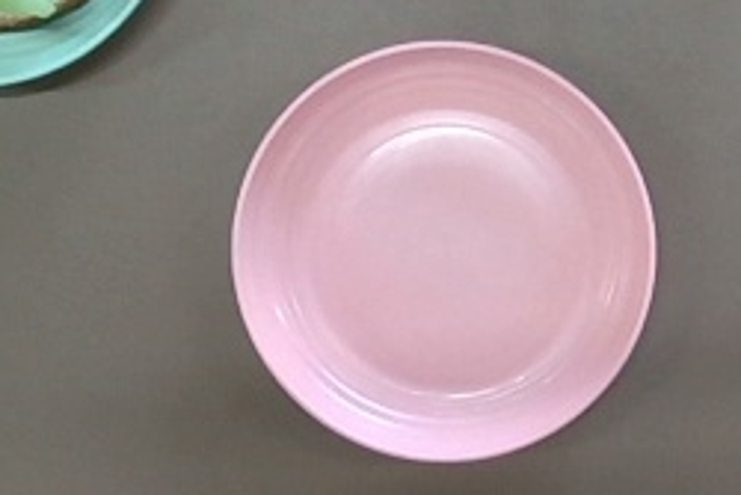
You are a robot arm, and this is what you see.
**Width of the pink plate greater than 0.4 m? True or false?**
false

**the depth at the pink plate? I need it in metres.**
approx. 0.558 m

